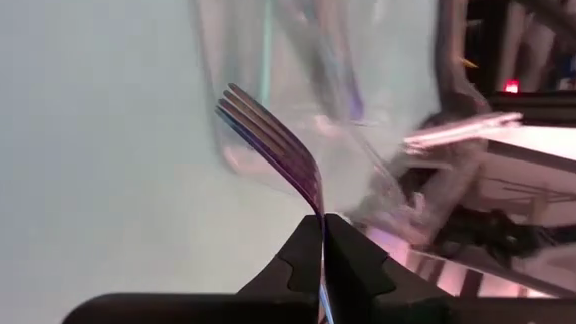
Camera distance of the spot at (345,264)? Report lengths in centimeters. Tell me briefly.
From the lens, the spot at (345,264) is about 7.3 cm away.
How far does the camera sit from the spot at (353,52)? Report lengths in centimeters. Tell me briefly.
Measured from the camera, the spot at (353,52) is 27.9 cm away.
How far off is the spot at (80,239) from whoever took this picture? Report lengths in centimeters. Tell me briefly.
The spot at (80,239) sits 12.9 cm from the camera.
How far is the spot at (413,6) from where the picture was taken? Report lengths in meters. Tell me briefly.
From where the picture was taken, the spot at (413,6) is about 0.366 m away.
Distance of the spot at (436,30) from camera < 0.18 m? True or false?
False
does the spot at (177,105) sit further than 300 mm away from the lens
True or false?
False
